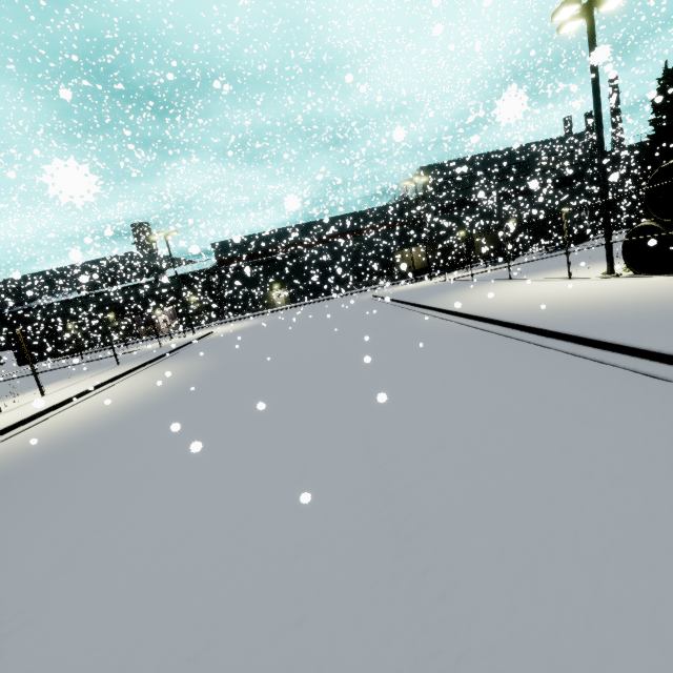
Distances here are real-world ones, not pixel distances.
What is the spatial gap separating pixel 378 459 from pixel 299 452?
1314 millimetres

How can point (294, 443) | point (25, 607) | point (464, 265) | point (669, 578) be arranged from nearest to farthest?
point (669, 578) < point (25, 607) < point (294, 443) < point (464, 265)

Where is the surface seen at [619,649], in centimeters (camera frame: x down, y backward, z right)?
(184, -197, 166)

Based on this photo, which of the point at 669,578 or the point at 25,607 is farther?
the point at 25,607

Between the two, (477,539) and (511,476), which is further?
(511,476)

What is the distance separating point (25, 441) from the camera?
9336 millimetres

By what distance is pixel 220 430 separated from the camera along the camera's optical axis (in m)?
6.84

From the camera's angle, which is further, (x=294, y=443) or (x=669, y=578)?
(x=294, y=443)

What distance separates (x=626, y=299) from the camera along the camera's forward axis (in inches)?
355

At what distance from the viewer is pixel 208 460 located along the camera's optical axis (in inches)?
222

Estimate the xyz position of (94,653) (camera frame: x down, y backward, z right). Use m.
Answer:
(2.52, -2.67, -1.92)

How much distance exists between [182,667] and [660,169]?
54.7 ft

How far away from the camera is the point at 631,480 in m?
3.21

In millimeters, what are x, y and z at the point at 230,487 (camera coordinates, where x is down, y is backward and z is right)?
(2085, -4648, -1460)

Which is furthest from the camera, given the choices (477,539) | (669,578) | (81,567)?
(81,567)

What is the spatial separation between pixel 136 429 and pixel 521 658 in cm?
854

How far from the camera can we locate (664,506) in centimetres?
284

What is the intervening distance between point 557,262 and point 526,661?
28.2 meters

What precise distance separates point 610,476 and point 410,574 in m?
2.23

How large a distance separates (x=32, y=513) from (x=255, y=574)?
447 centimetres

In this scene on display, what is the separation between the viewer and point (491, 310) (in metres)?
11.5

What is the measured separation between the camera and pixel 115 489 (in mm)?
5340

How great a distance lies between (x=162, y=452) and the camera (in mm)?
6391
